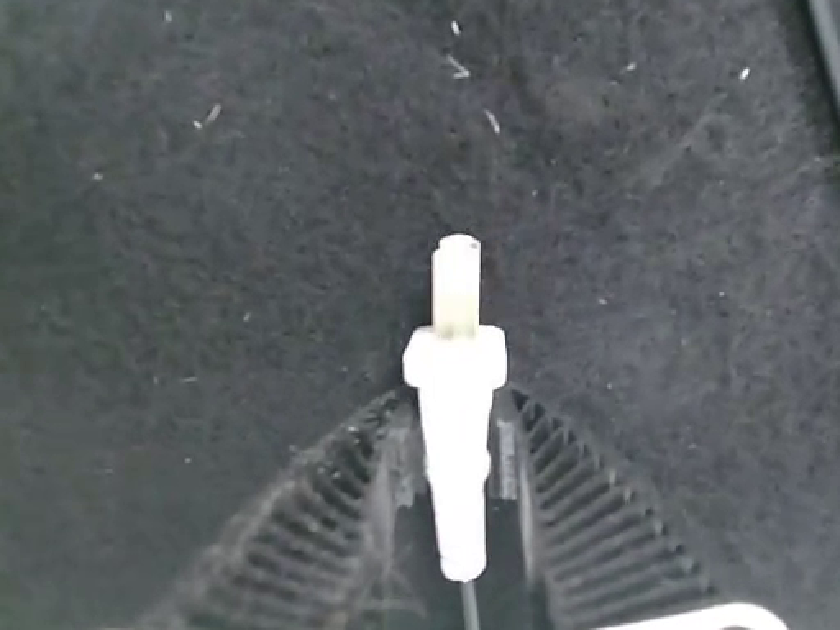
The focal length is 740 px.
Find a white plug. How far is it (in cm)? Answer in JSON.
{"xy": [455, 361], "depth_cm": 11.1}
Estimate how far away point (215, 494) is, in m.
0.126
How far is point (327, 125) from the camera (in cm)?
11.3
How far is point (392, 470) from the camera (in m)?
0.105
